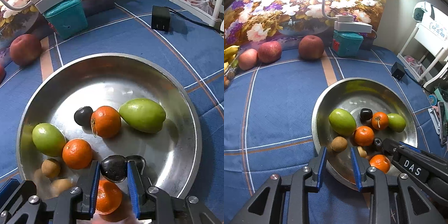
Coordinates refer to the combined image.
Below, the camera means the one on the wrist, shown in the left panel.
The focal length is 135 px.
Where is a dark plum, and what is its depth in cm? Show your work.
Pixel: (114, 168)
Opposite edges: (113, 182), (114, 154)
Apparent size = √((114 - 113)² + (182 - 154)²) = 28 px
Physical size ≈ 2.6 cm
Distance from the camera = focal length · physical size / apparent size = 135 · 2.6 / 28 = 12.5 cm
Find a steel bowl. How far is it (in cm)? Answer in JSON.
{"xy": [189, 120], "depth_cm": 13.4}
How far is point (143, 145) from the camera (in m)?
0.162
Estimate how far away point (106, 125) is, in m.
0.143
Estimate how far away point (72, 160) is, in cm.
14.1
